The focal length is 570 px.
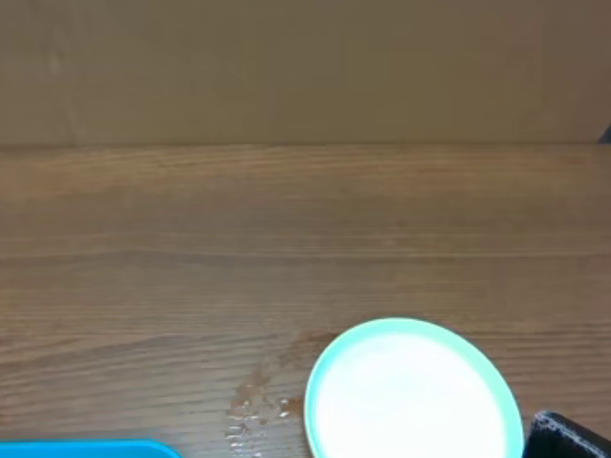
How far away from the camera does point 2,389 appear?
489mm

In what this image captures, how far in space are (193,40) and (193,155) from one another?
14.8 centimetres

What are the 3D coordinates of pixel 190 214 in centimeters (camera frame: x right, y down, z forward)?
(-13.1, -1.7, 62.6)

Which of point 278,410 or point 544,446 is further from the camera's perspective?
point 278,410

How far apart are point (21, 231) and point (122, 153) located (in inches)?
5.96

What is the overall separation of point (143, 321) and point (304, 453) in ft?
0.650

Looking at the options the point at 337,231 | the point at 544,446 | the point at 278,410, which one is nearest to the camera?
the point at 544,446

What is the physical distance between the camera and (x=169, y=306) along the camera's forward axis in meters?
0.557

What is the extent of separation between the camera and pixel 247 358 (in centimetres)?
53.5

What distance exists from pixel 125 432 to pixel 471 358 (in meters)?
0.323

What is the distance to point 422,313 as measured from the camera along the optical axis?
1.918 feet

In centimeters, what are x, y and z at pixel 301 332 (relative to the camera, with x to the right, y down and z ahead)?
(-0.6, 10.2, 55.8)

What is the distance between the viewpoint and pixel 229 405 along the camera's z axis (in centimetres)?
50.6

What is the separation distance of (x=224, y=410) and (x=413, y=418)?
170 millimetres

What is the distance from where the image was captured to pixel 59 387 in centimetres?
49.7

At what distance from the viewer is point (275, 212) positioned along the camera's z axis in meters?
0.641

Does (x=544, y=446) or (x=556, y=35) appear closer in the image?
(x=544, y=446)

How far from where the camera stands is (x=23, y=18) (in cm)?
53.2

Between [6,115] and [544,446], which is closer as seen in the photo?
[544,446]

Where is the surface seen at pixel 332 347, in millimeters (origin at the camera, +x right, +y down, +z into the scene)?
(23, 109, 522)

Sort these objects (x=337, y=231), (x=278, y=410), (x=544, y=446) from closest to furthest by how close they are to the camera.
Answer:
(x=544, y=446)
(x=278, y=410)
(x=337, y=231)

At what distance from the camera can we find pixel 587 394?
0.552 metres

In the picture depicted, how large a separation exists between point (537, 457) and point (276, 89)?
0.581m
